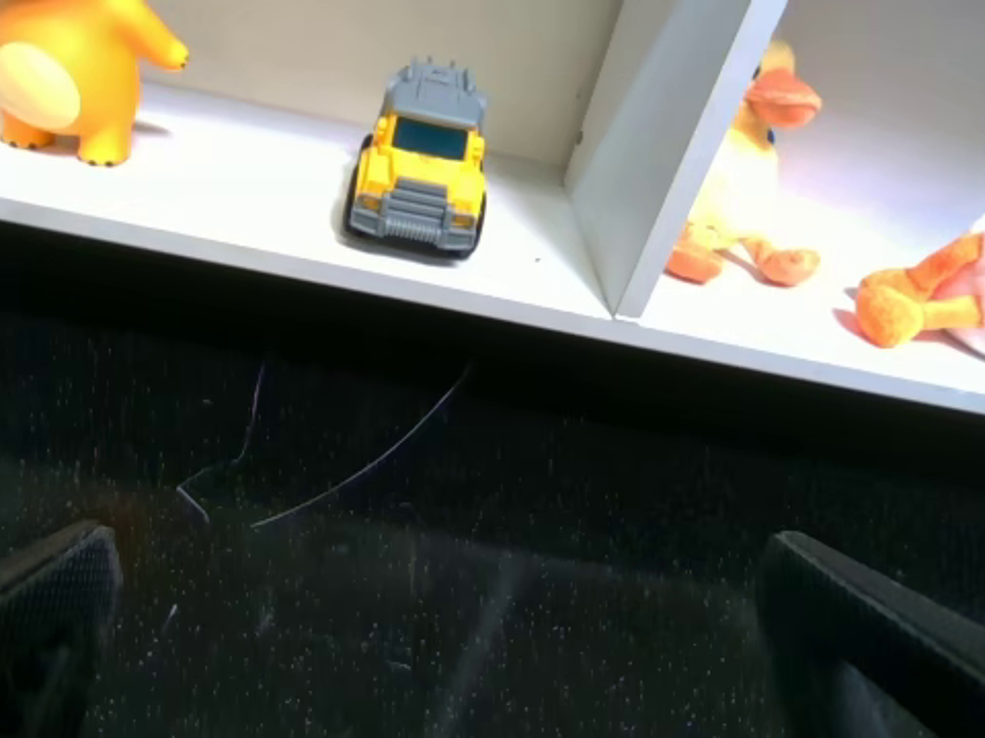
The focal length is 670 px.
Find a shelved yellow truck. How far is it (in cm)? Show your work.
Location: (419, 173)
Edge pixels: (408, 241), (448, 65)
Size in pixels = sqrt((448 - 408)^2 + (241 - 65)^2) = 180 px
True size ≈ 8.2 cm
Distance from the camera = focal length * true size / size in pixels = 670 * 8.2 / 180 = 30.5 cm
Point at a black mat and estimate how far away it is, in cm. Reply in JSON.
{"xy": [370, 536], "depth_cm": 29.8}
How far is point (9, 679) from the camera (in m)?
0.077
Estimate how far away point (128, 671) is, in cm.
22.9
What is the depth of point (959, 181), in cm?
40.2
